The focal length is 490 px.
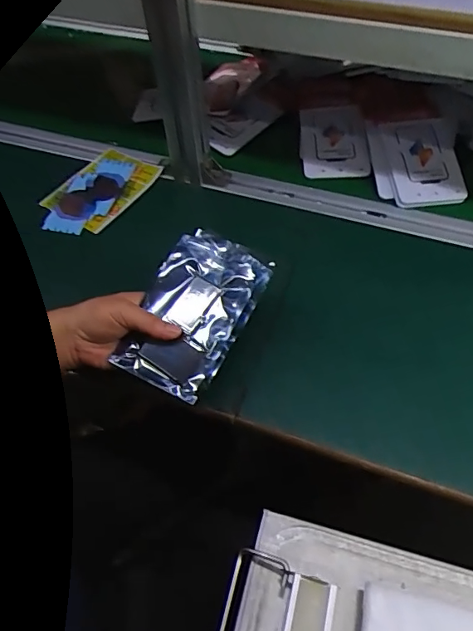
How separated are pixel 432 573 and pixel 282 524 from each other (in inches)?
5.06

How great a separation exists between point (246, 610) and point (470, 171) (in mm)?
609

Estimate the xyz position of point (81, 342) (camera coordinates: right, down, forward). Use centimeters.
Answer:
(-14.1, 2.5, 44.5)

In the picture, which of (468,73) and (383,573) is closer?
(383,573)

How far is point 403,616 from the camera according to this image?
1.196 feet

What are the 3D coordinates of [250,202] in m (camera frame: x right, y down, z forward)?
(0.018, -0.146, 0.627)

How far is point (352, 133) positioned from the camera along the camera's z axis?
65.6cm

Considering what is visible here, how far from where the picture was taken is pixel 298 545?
16.58 inches

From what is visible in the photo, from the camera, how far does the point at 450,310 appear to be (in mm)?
570

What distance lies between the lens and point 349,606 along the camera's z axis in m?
0.393

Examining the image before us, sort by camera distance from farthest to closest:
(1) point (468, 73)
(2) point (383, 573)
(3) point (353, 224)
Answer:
(3) point (353, 224) → (1) point (468, 73) → (2) point (383, 573)

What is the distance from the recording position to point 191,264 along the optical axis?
1.533ft

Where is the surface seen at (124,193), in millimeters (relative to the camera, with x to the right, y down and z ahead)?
(-145, -157, 629)

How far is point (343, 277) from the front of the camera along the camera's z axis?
0.567 m

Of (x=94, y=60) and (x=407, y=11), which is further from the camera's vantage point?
(x=94, y=60)

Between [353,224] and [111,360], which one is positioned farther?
[353,224]

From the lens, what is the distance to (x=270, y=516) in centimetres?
43.4

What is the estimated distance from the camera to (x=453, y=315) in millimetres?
572

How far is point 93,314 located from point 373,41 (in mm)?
364

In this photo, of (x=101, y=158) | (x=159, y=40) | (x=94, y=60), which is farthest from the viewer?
(x=94, y=60)

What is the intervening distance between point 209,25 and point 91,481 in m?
0.567

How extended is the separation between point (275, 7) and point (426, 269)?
0.321 m

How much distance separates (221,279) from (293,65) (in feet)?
1.318
